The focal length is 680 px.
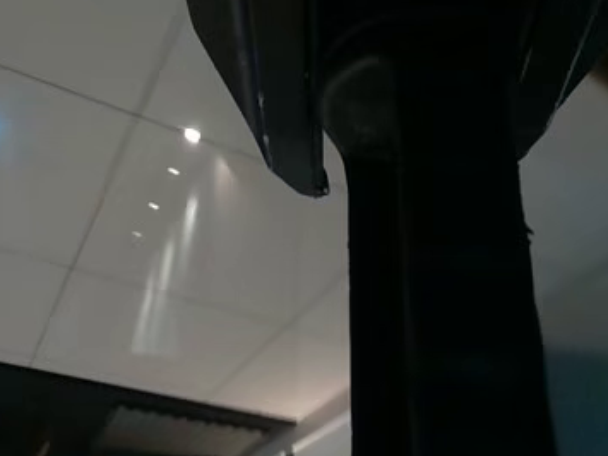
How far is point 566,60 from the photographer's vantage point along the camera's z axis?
7.3 cm

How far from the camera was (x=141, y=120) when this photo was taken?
97.4 cm

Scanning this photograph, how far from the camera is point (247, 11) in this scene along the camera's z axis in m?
0.065

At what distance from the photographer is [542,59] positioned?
0.073 m

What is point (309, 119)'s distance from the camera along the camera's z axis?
0.251 ft

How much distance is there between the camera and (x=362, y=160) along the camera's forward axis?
2.81 inches

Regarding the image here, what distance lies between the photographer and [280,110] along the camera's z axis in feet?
0.247

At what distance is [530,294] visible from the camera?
61 mm
